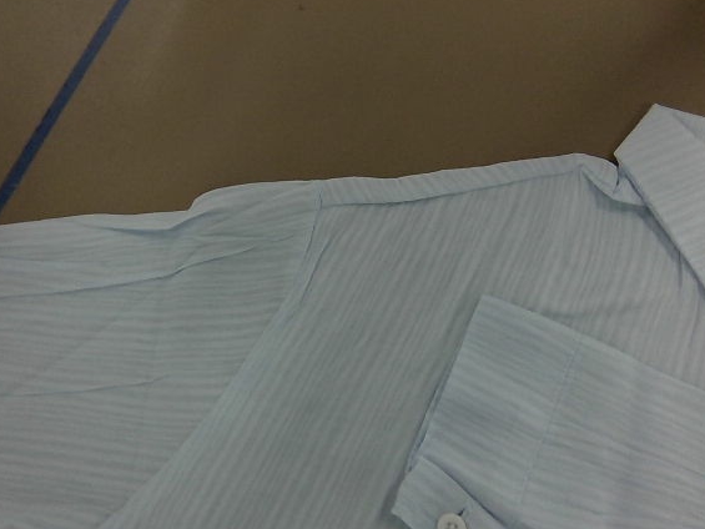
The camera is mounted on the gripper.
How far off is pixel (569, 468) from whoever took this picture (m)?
0.256 metres
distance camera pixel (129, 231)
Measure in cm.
32.1 centimetres
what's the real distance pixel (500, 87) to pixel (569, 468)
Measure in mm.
201 millimetres
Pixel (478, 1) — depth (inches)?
13.5 inches
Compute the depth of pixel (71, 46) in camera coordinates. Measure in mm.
369 millimetres
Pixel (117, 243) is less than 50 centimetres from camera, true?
Yes
